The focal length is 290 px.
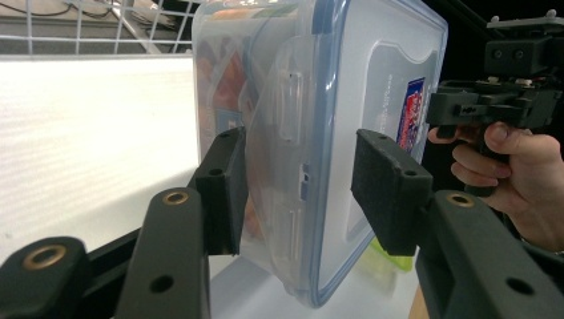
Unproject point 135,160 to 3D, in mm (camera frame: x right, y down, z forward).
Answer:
(-199, 2, 392)

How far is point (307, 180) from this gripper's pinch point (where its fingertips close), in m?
0.002

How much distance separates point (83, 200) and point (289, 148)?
1.015ft

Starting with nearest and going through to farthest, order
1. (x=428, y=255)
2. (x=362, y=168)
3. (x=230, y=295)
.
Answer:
(x=428, y=255) → (x=362, y=168) → (x=230, y=295)

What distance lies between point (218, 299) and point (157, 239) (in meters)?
0.309

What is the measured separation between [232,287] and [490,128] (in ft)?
1.030

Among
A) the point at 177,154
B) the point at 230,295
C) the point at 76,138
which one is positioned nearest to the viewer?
the point at 230,295

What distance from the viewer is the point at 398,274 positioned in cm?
51.8

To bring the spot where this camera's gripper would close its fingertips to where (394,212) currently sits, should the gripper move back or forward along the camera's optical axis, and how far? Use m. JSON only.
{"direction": "back", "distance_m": 0.028}

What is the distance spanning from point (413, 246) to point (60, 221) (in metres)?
0.339

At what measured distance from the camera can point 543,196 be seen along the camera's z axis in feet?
0.806

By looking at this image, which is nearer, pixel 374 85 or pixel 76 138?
pixel 374 85

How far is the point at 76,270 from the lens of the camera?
57 mm

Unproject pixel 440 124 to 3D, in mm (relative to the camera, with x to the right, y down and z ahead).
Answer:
(125, -27, 223)

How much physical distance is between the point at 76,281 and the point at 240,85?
99mm

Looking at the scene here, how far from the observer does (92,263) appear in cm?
6.7

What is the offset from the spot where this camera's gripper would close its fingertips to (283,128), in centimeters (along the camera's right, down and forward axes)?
(-0.9, -1.9, 0.2)

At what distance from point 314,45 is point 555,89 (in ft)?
0.811

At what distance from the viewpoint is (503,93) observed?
0.229 metres

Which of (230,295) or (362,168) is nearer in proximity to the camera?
(362,168)

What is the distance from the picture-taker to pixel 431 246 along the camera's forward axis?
7.6cm

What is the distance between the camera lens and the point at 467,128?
0.887 ft

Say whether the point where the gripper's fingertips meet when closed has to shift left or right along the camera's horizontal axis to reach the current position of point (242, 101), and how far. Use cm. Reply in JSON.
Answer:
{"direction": "left", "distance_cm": 2.9}

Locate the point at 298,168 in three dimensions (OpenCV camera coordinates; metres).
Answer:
(0.007, 0.004, 0.115)

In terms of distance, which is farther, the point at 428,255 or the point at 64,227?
the point at 64,227

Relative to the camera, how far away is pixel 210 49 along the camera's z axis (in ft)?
0.479

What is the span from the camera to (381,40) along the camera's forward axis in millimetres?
143
